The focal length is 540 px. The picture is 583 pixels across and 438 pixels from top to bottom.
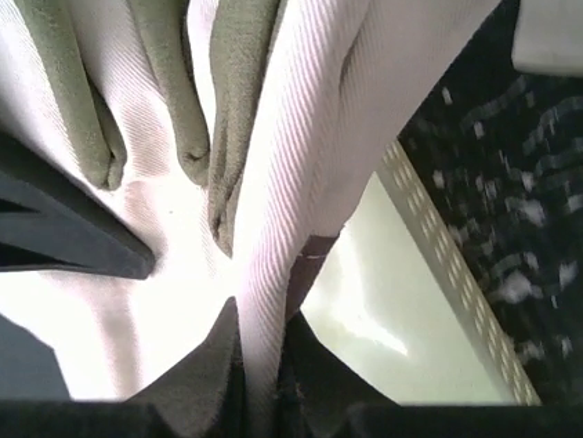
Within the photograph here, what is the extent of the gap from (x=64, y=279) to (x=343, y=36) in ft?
0.42

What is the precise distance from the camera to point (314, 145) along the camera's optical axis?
9.1 cm

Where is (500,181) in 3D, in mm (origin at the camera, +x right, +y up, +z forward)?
(121, 21, 318)

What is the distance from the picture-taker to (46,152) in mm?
139

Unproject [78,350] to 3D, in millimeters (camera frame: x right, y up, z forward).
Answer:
(-75, -46, 185)

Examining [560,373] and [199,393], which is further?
[560,373]

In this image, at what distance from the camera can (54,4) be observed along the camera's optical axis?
110 mm

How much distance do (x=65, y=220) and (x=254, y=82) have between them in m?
0.07

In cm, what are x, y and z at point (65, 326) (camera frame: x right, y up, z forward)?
(-7.8, -3.7, 18.2)

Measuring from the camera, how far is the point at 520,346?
339mm

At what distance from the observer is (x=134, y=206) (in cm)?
15.4

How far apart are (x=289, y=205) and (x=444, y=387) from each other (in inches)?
12.16

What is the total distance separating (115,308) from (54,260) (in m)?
0.03

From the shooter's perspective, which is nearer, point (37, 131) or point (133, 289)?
point (37, 131)

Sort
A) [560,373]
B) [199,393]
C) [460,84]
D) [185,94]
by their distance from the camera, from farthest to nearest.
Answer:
1. [560,373]
2. [460,84]
3. [185,94]
4. [199,393]

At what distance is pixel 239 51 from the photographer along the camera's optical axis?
4.07 inches

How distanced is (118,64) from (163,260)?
0.07 meters

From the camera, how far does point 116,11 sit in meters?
0.12

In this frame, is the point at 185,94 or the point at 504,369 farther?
the point at 504,369

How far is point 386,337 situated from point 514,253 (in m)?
0.10

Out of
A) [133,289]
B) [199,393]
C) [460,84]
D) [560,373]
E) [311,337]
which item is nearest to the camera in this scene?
[199,393]

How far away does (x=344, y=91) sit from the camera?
10.1 cm

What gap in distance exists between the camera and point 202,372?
0.289 feet
